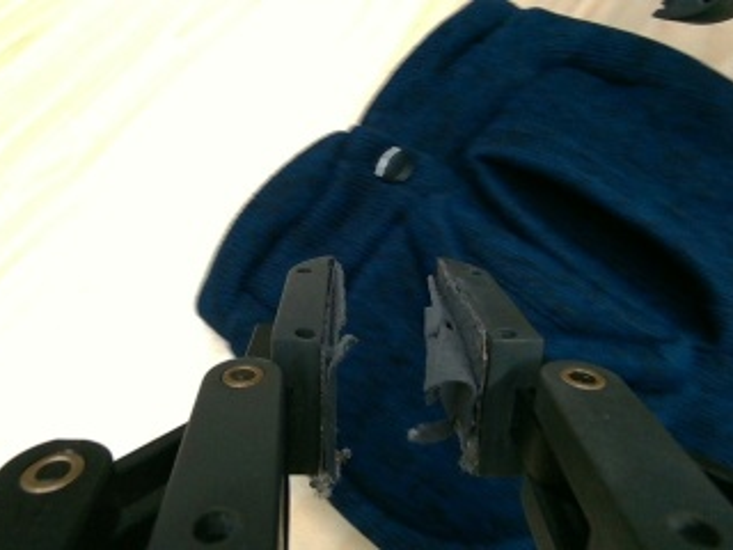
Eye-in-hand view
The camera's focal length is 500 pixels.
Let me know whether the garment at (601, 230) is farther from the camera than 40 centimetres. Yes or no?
No
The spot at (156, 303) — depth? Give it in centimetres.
Approx. 17.7 centimetres
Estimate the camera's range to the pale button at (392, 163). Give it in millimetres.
Approx. 178 millimetres
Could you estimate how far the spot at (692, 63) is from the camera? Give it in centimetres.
Approx. 19.2 centimetres
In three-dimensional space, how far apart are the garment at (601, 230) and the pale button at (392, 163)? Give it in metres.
Approx. 0.074 metres
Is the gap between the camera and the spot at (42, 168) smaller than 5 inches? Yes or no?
No
